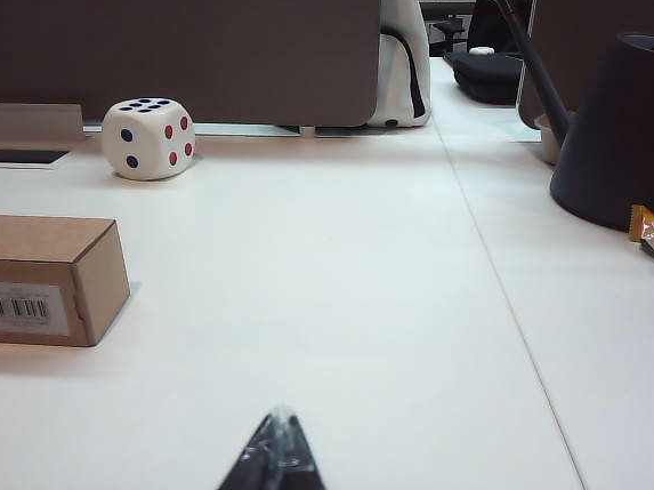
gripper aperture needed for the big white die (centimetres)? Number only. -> 10.7
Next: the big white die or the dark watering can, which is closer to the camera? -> dark watering can
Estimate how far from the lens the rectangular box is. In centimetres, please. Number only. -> 33.6
